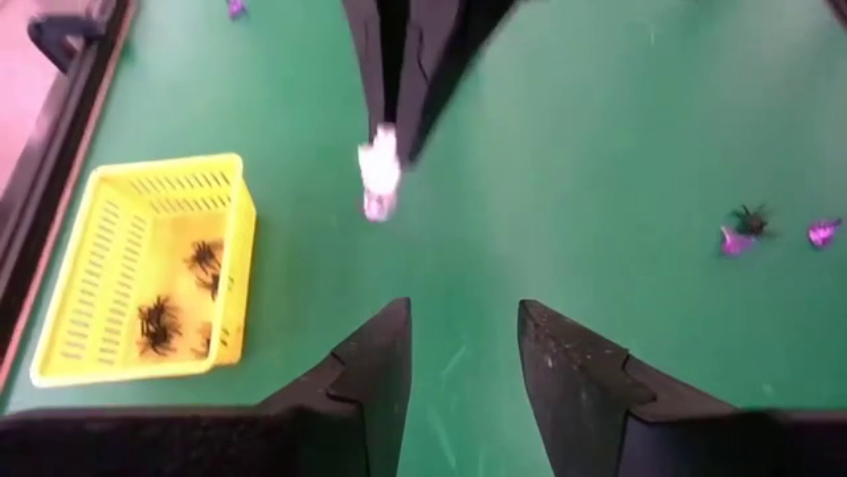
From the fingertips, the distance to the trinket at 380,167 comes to 8 centimetres.
